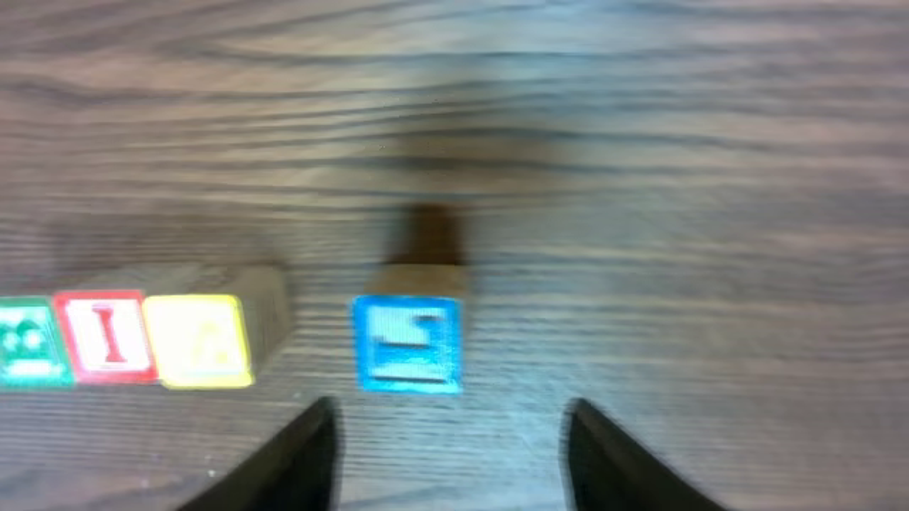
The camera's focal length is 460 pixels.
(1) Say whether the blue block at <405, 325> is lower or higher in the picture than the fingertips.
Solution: Higher
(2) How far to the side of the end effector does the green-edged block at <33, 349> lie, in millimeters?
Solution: 130 millimeters left
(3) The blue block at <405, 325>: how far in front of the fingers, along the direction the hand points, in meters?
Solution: 0.04 meters
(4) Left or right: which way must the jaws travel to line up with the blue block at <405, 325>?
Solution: Left
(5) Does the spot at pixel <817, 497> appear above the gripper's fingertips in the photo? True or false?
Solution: False
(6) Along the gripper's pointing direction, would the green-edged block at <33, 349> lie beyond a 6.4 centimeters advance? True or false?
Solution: False
